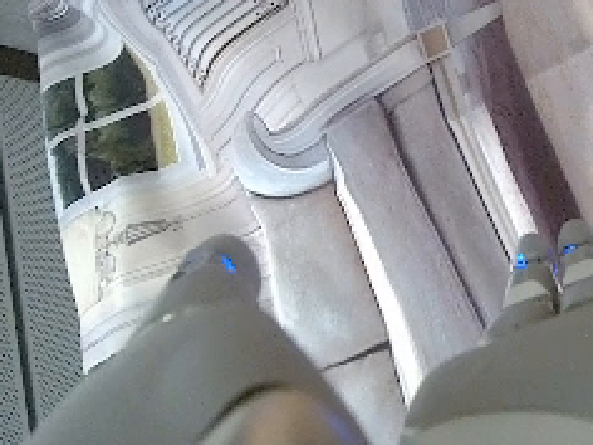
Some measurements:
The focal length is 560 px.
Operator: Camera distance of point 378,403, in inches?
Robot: 21.9
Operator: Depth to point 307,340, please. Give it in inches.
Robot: 24.5
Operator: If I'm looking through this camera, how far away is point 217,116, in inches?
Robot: 26.5
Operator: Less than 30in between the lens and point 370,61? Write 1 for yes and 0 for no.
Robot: 1
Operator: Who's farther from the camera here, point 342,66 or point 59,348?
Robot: point 59,348
